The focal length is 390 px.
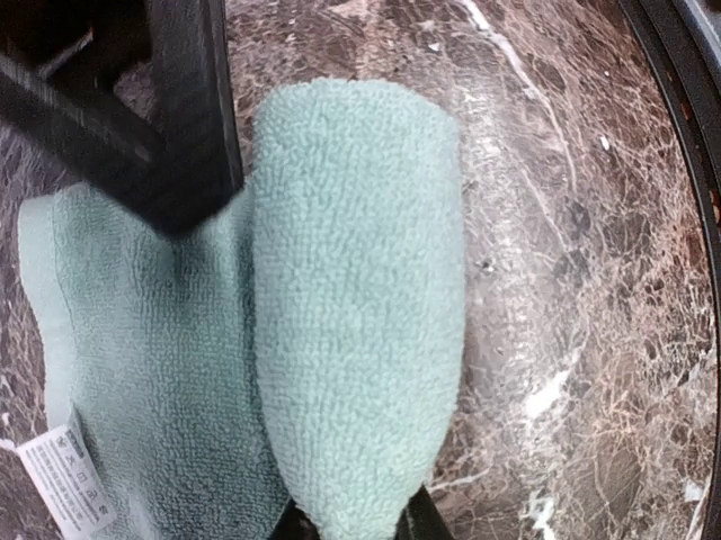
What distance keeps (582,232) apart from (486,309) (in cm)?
4.3

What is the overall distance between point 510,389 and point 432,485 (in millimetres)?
38

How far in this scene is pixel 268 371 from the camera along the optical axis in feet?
0.23

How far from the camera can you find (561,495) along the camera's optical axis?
10.2cm

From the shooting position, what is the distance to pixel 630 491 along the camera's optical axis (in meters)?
0.10

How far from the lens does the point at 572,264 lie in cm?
11.0

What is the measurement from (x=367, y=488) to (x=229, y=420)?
51 millimetres

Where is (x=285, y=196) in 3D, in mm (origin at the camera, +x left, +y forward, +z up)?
(11, 66, 13)

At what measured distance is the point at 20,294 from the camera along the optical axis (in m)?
0.12

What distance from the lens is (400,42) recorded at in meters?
0.12

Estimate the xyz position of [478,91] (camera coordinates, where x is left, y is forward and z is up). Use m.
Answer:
(-0.044, 0.118, 0.062)

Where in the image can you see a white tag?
(63, 478)

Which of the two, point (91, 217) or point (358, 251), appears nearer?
point (358, 251)

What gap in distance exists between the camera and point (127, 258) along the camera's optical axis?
112 mm

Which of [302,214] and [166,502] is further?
[166,502]

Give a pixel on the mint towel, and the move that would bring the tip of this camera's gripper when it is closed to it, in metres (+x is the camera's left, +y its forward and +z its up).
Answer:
[349, 281], offset (0.003, -0.028, 0.052)

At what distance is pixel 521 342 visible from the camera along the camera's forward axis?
0.357ft
